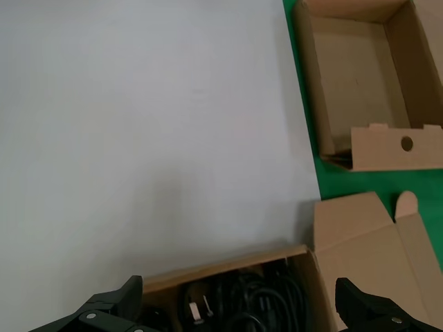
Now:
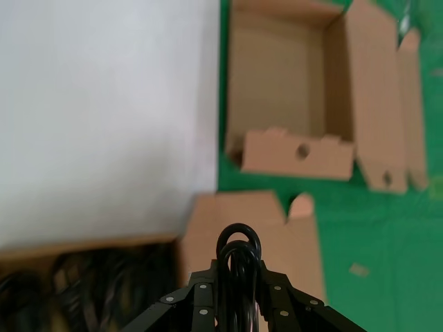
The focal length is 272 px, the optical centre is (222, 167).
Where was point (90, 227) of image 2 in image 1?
[206, 251]
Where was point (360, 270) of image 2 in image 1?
out of view
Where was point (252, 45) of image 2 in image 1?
[321, 47]
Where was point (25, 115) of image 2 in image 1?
[128, 143]
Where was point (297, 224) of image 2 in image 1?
[404, 224]
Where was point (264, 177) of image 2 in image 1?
[360, 178]
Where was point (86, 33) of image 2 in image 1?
[170, 56]
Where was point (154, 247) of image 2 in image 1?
[277, 266]
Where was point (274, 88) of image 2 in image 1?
[351, 86]
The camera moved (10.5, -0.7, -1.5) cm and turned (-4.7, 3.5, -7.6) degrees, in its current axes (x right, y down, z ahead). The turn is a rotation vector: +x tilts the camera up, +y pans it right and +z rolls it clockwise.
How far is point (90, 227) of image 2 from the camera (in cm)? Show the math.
In image 1: (206, 251)
Lens distortion: small
Corrected for the turn = (206, 251) rotated by (4.7, -3.5, 7.6) degrees = (180, 224)
Disparity in x = 180 - 90 = 90 px
Pixels from centre = 180 - 222 = -42 px
Depth = (focal length * move right - pixels from centre * move ahead) / disparity = (272 * 10.5 - (-42) * (-1.5)) / 90 = (2856 - 63) / 90 = 2793 / 90 = 31.0 cm
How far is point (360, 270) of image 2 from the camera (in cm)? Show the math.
In image 1: out of view, so can't triangulate
Estimated depth ~ 43.4 cm
